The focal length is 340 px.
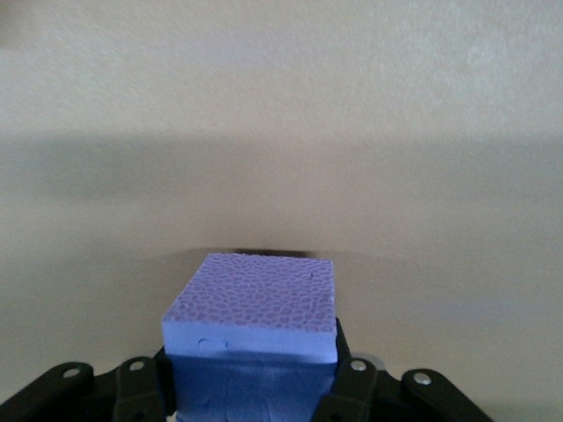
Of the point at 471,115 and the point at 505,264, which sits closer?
the point at 471,115

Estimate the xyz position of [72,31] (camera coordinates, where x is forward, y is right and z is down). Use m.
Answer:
(0.145, -0.091, -0.079)

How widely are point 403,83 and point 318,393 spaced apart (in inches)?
5.10

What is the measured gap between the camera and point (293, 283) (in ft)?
0.446

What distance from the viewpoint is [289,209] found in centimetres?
16.9

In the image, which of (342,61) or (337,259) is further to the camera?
(337,259)

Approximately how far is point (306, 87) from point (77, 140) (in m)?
0.109

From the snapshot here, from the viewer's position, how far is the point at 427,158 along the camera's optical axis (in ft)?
0.523

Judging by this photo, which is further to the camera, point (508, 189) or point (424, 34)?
point (508, 189)

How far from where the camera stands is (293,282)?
0.137 metres

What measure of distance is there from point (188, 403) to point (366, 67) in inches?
5.94

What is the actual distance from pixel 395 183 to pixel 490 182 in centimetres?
4.6

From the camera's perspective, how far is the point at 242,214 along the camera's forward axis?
0.556 feet

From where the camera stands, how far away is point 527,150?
15.8 centimetres

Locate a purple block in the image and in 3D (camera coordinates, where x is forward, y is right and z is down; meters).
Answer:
[251,307], at (0.119, -0.012, 0.032)

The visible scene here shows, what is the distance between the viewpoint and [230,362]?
0.370 ft

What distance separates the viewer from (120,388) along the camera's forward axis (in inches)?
3.90

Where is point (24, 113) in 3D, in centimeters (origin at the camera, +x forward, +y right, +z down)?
(15.6, -12.0, -4.7)
